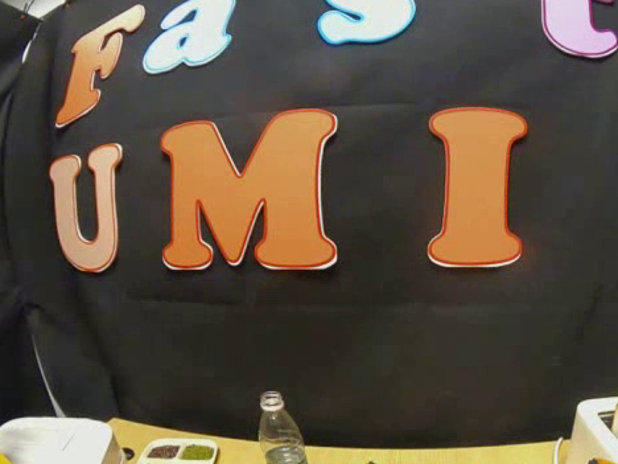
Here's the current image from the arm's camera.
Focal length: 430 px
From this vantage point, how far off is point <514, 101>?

653 millimetres.

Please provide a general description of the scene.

Large decorative letters in orange, pale blue and purple tones are attached to a black backdrop. Below them, a light wooden tabletop holds a clear bottle, a small white dish with two compartments, and white objects near the left and right edges.

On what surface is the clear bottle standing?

The clear bottle is standing on a light wooden tabletop.

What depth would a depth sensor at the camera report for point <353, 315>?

727 millimetres.

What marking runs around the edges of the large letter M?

A red outline runs around the edges of the letter M.

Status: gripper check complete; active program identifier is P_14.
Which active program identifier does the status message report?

P_14

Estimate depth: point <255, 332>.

779 millimetres.

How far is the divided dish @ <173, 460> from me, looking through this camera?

685 millimetres.

